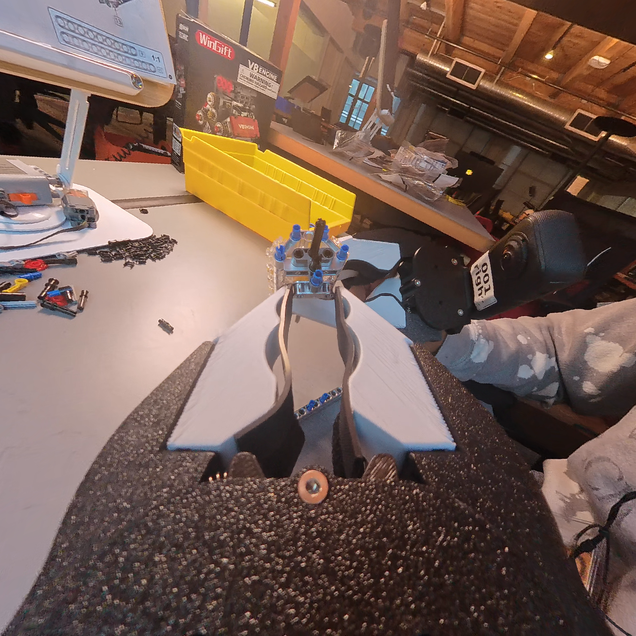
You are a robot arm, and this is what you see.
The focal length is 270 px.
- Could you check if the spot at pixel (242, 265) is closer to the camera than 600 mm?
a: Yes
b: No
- a: Yes
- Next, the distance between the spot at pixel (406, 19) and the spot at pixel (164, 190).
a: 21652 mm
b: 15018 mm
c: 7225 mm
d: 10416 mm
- c: 7225 mm
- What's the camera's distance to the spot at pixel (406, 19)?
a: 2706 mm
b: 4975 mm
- b: 4975 mm
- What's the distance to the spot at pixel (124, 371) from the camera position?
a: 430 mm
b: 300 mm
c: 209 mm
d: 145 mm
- c: 209 mm
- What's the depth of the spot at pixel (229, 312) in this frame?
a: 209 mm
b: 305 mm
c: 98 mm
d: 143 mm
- b: 305 mm
